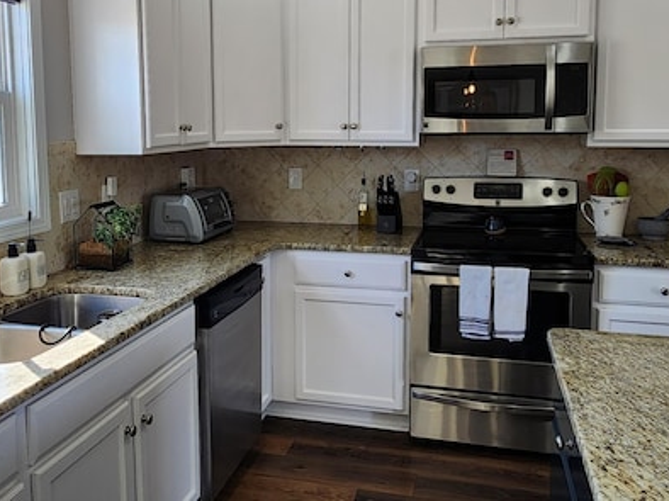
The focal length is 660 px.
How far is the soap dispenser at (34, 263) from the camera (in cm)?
225.0
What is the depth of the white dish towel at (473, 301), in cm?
283.2
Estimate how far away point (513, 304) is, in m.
2.80
